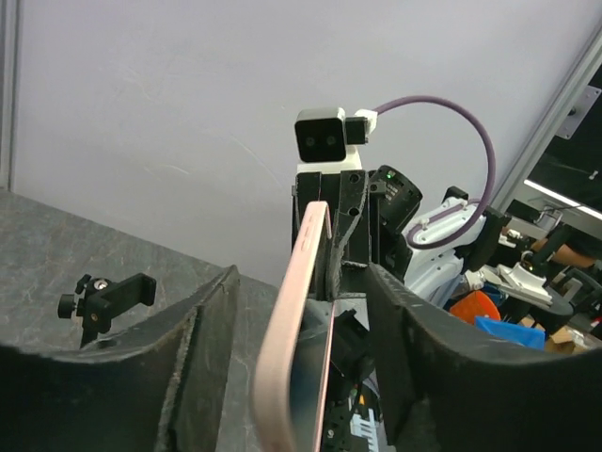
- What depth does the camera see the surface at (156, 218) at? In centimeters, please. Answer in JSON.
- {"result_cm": 83.0}
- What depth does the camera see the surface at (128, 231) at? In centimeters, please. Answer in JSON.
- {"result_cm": 84.2}
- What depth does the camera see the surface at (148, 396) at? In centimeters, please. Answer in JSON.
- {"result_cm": 6.3}
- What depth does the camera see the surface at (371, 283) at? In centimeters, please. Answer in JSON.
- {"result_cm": 13.6}
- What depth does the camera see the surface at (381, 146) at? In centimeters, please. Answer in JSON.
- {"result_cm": 76.4}
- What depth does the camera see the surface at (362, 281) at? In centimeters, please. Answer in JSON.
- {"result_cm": 28.0}
